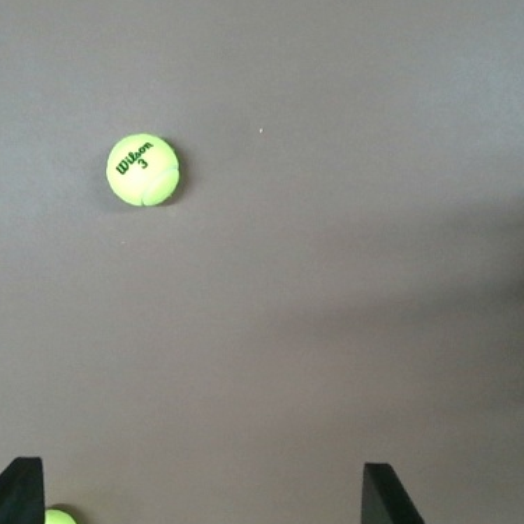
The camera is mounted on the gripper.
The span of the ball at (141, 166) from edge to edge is 0.066 m.
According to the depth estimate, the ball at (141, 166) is 0.496 m from the camera.
